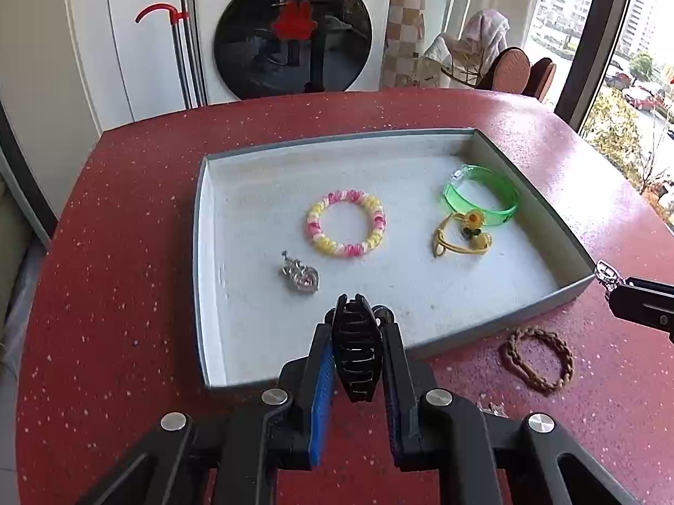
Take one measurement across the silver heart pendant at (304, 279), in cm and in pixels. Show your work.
Real size ≈ 3.2 cm
Endpoints: (281, 265), (318, 287)
Size in pixels = √((318 - 281)² + (287 - 265)²) = 43 px
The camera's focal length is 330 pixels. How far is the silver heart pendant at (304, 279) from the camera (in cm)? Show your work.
Distance from the camera = focal length × real size / size in pixels = 330 × 3.2 / 43 = 24.6 cm
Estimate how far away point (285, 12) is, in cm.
77.2
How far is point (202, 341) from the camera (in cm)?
16.3
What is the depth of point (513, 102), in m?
0.503
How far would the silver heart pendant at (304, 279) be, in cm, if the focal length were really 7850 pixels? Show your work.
Distance from the camera = focal length × real size / size in pixels = 7850 × 3.2 / 43 = 584.2 cm
